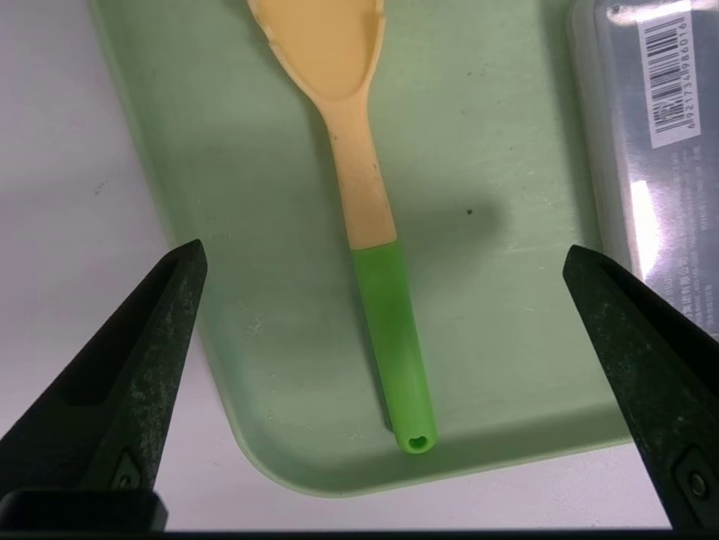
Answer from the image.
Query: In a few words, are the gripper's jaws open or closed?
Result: Open
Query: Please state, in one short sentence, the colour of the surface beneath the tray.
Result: The surface beneath the tray is whitish.
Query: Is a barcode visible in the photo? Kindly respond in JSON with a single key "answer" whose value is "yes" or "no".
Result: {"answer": "yes"}
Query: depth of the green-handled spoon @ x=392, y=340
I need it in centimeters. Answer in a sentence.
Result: It's 14.9 centimetres away.
